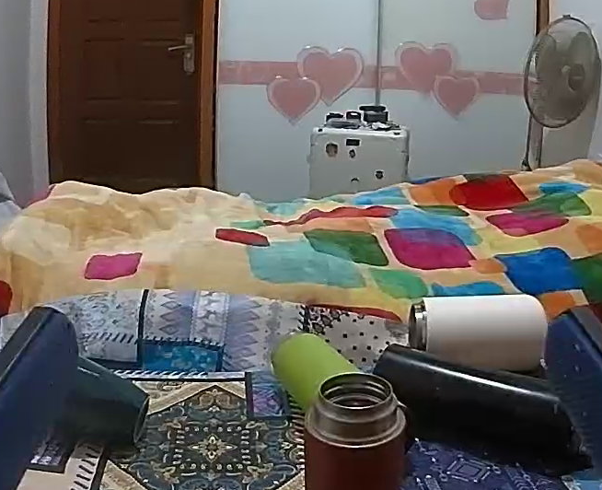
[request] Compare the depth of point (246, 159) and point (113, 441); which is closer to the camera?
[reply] Point (113, 441), by the look of it.
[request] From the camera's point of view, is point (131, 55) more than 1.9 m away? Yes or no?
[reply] Yes
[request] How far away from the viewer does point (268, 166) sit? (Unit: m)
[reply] 2.4 m, roughly.
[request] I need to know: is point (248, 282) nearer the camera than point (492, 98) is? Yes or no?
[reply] Yes
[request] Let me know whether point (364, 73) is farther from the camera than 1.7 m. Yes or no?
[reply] Yes
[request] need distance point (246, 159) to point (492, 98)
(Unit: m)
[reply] Roughly 1.1 m.
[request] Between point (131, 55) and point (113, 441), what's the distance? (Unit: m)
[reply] Somewhere around 2.7 m.
